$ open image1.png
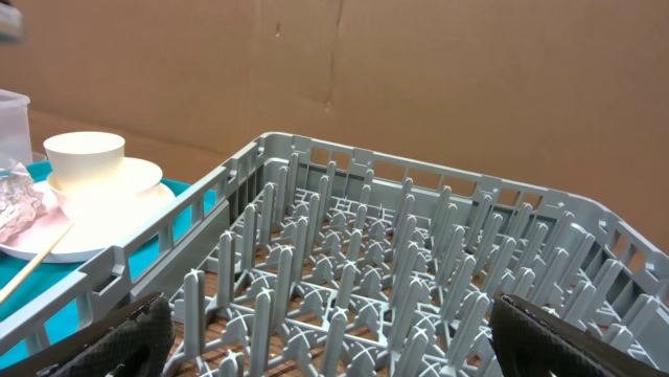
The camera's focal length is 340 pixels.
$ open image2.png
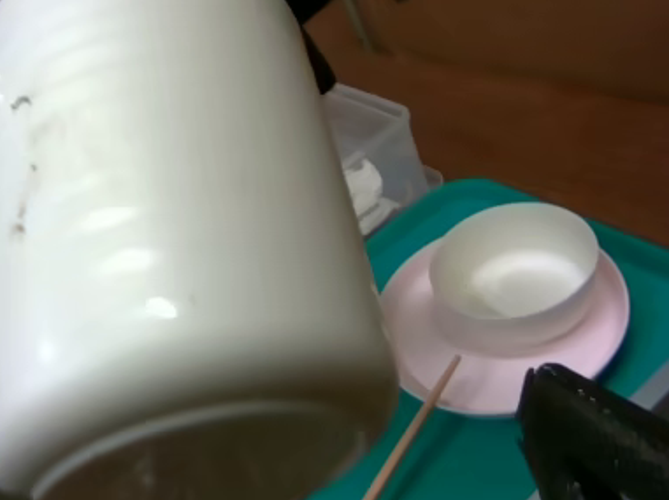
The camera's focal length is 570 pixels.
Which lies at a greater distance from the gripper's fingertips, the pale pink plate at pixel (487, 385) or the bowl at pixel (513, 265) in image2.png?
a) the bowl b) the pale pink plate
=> a)
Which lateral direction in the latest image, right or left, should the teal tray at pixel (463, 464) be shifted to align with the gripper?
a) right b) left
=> b)
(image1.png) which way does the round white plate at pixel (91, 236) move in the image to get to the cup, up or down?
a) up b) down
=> a)
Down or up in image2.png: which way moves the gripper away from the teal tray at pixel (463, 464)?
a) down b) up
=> b)
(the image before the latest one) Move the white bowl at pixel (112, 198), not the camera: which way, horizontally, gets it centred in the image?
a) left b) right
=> b)
